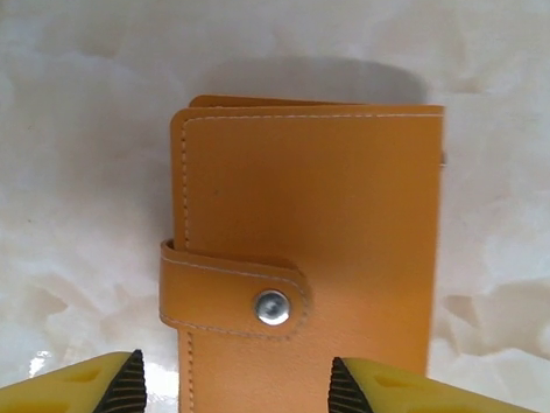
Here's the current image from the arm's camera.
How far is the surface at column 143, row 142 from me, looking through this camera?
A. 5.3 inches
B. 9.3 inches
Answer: A. 5.3 inches
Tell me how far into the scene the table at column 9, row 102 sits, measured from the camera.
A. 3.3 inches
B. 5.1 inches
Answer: B. 5.1 inches
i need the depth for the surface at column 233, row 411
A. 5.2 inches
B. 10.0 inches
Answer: A. 5.2 inches
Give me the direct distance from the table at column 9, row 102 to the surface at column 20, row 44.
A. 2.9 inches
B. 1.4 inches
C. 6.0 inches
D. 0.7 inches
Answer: D. 0.7 inches
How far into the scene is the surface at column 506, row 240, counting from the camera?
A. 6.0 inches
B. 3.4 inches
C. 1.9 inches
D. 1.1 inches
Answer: A. 6.0 inches
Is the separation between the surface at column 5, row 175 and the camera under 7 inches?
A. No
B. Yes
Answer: B. Yes
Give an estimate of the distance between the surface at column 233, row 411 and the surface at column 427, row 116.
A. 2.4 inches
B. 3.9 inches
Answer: B. 3.9 inches
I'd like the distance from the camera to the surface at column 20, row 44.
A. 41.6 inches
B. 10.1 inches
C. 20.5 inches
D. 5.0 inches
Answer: D. 5.0 inches
